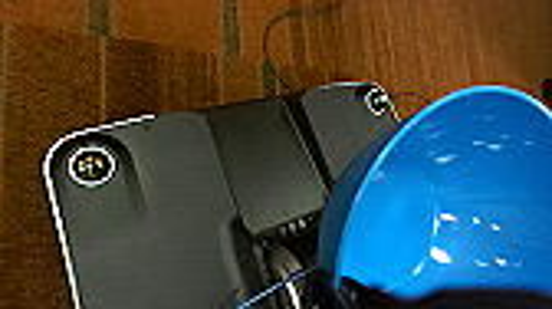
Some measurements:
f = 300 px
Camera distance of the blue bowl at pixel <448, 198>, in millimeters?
201 millimeters
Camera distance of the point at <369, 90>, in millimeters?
635 millimeters
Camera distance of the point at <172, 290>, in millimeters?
402 millimeters
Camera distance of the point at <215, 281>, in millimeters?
416 millimeters
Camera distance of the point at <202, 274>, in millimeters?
414 millimeters
